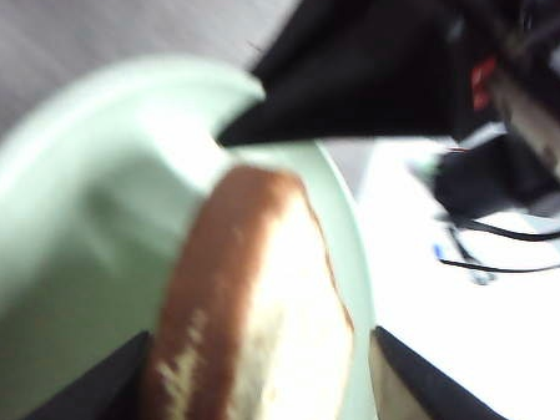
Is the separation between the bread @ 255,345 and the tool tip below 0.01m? No.
